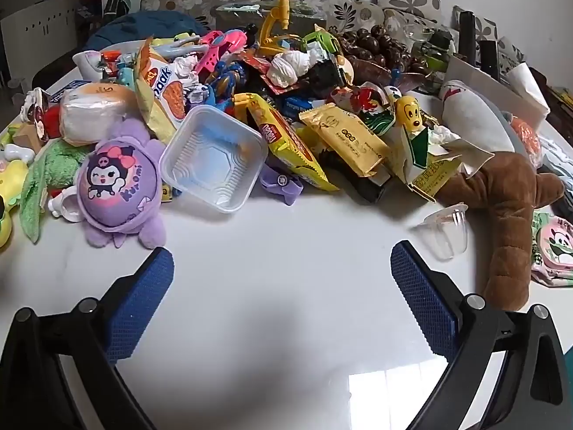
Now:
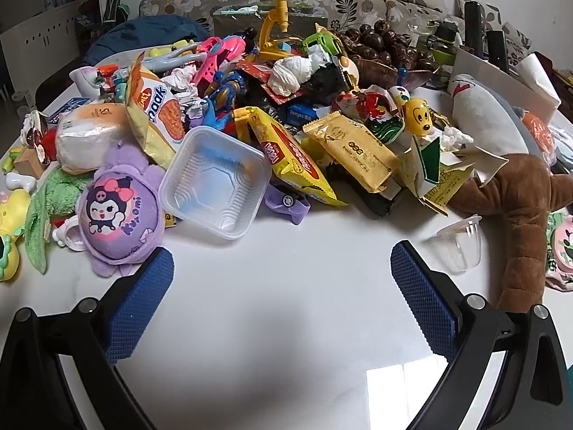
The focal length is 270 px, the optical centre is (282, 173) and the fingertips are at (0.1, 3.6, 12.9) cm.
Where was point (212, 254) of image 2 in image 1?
[208, 230]
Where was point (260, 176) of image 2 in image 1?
[256, 156]
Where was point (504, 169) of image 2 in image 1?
[490, 163]
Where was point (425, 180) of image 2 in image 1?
[414, 165]
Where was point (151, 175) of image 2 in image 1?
[152, 148]
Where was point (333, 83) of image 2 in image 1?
[329, 78]
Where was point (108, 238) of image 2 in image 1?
[107, 203]
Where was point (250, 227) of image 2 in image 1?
[245, 202]
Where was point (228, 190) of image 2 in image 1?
[225, 169]
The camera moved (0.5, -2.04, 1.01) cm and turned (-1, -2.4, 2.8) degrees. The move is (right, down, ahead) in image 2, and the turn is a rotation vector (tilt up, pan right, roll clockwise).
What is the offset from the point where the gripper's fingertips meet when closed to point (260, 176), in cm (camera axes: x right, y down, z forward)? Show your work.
In image 1: (256, 156)
Lens distortion: small
With the camera's turn undone = (256, 156) rotated by (1, 2.4, -2.8) degrees = (266, 152)
Disparity in y = 152 - 176 = -24 px
Pixels from centre = 152 - 173 = -21 px
Depth = (focal length × move down - pixels from centre × move ahead) / disparity = (270 × (-2.04) - (-21) × 1.01) / (-24) = (-550.8 - (-21.21)) / (-24) = -529.59 / (-24) = 22.1 cm
Right of the camera = (x - centre x) × depth / focal length = (260 - 282) × 22.1 / 270 = -1.8 cm
Down from the camera = (y - centre y) × depth / focal length = (176 - 173) × 22.1 / 270 = 0.2 cm
Offset = (right, down, depth) - fingertips = (-1.8, 0.2, 22.1) - (0.1, 3.6, 12.9) = (-1.9, -3.4, 9.2) cm
Between the fingers? no
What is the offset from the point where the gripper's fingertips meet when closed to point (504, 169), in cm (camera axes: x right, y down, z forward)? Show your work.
In image 1: (490, 163)
Lens distortion: too large to triangulate
Estimated depth ≈ 20.8 cm
Right of the camera ≈ 22.9 cm
Down from the camera ≈ -0.4 cm
Offset = (right, down, depth) - fingertips = (22.9, -0.4, 20.8) - (0.1, 3.6, 12.9) = (22.8, -4.0, 7.9) cm
Between the fingers? no
